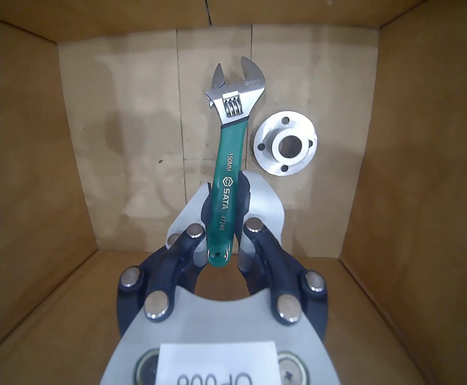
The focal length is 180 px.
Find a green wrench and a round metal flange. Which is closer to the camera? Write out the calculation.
Green wrench: at (234, 102), depth: about 11.8 cm
Round metal flange: at (286, 139), depth: about 14.6 cm
Comparison: 11.8 < 14.6
Closer: green wrench
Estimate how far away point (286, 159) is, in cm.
14.3
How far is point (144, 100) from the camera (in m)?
0.157
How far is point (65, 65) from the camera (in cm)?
14.9
